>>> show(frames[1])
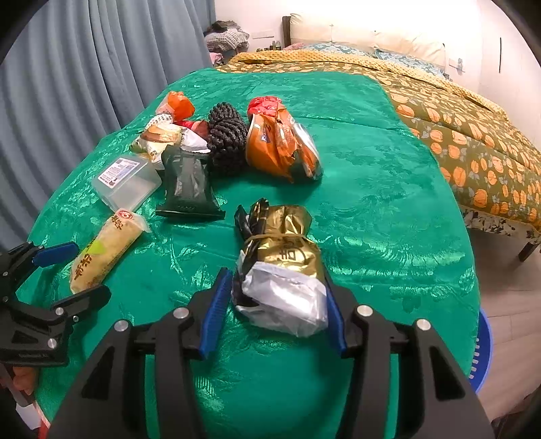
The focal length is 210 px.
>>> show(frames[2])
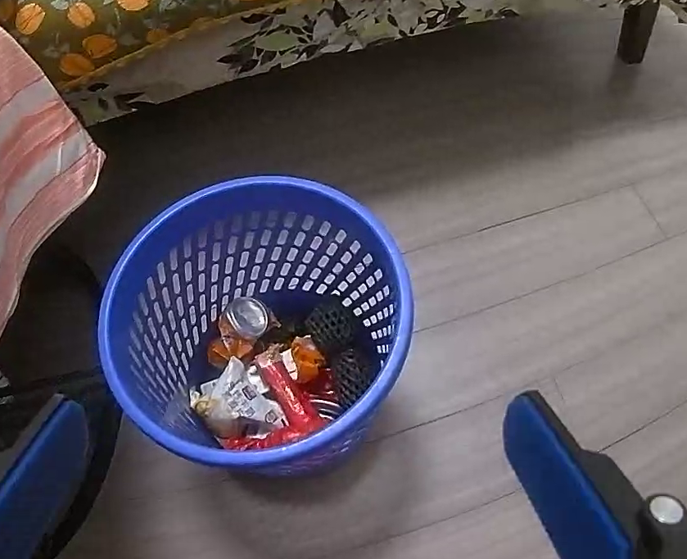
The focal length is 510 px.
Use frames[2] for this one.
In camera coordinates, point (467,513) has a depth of 521 mm.
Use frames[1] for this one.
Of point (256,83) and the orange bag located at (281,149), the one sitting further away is point (256,83).
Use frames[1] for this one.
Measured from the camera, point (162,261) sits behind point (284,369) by 48 mm.
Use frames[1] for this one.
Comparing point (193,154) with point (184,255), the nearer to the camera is point (184,255).
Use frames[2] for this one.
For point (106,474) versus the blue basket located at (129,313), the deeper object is point (106,474).
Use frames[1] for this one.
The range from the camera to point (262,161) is 168 mm.
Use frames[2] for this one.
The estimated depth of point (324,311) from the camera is 544 mm.
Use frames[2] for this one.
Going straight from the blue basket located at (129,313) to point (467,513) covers 421 mm.
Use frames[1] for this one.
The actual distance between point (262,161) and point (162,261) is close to 112 mm.
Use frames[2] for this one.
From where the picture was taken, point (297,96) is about 868 mm away.
